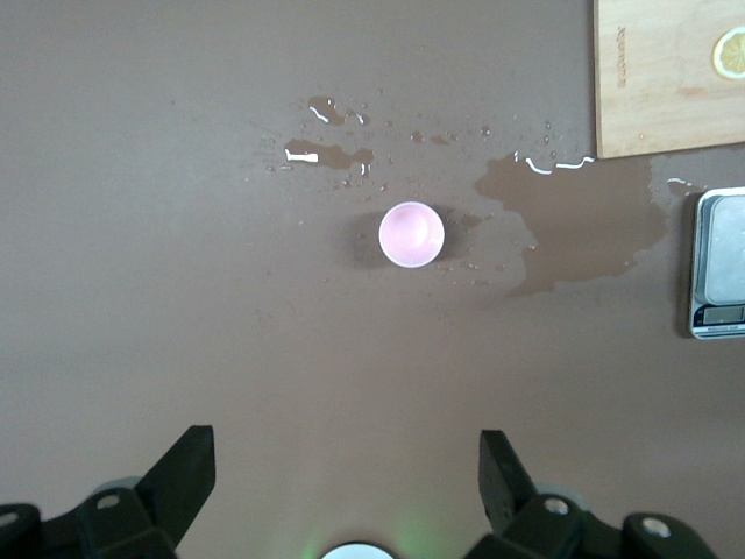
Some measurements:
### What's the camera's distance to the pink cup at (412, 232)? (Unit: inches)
approximately 22.2 inches

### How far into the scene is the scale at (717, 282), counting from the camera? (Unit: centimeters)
approximately 58.7 centimeters

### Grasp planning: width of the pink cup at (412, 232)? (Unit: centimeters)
approximately 8.2 centimeters

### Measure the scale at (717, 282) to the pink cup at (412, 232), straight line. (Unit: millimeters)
approximately 409 millimeters

